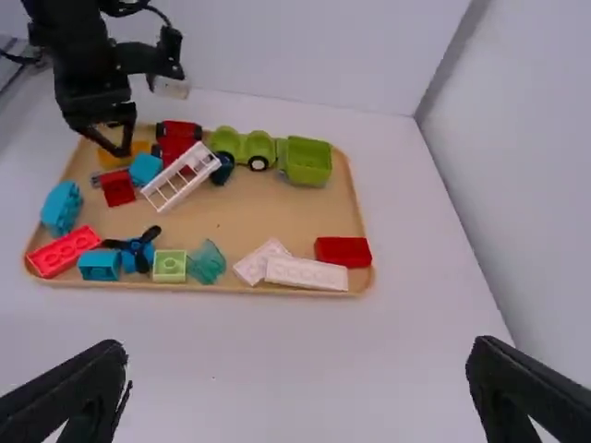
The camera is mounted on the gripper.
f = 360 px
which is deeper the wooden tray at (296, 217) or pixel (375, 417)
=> the wooden tray at (296, 217)
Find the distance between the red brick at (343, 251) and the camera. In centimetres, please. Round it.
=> 44 centimetres
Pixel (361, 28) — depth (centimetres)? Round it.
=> 58 centimetres
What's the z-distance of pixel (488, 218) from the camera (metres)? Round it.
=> 0.53 metres
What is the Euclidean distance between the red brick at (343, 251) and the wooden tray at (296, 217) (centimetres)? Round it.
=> 8 centimetres
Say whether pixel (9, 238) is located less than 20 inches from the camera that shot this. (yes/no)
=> yes
